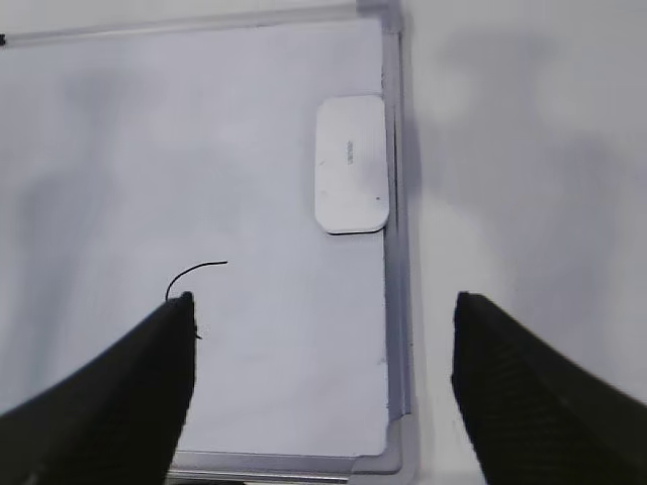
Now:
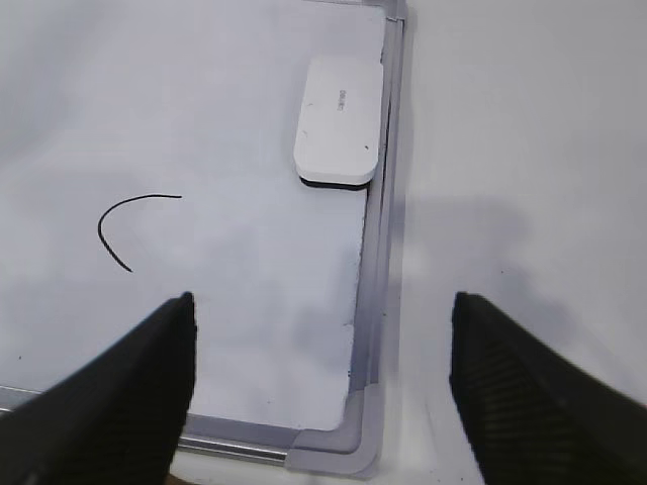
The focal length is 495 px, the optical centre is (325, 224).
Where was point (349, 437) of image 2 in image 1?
[393, 459]
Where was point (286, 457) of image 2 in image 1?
[348, 481]
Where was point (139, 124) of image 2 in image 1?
[177, 195]
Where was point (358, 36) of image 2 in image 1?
[357, 61]
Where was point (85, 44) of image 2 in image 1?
[113, 117]
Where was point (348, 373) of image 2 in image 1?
[386, 405]
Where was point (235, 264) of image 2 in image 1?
[281, 318]
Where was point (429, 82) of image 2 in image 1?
[430, 97]
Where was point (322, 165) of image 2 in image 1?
[341, 217]
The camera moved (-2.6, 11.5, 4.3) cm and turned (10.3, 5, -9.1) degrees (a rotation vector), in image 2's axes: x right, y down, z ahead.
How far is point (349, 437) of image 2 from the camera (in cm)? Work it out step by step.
In image 1: (393, 459)
Lens distortion: small
Corrected for the turn = (393, 459) rotated by (-10.3, -5, 9.1) degrees = (305, 583)
Parallax in y = 583 − 437 = 146 px
Pixels from centre = 583 − 224 = 359 px
Depth = (focal length × move down − pixels from centre × move ahead) / parallax = (495 × 11.5 − 359 × 4.3) / 146 = (5692.5 − 1543.7) / 146 = 4148.8 / 146 = 28.4 cm
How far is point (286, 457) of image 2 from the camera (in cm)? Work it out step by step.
In image 1: (348, 481)
Lens distortion: small
Corrected for the turn = (348, 481) rotated by (-10.3, -5, 9.1) degrees = (251, 605)
Parallax in y = 605 − 457 = 148 px
Pixels from centre = 605 − 224 = 381 px
Depth = (focal length × move down − pixels from centre × move ahead) / parallax = (495 × 11.5 − 381 × 4.3) / 148 = (5692.5 − 1638.3) / 148 = 4054.2 / 148 = 27.4 cm
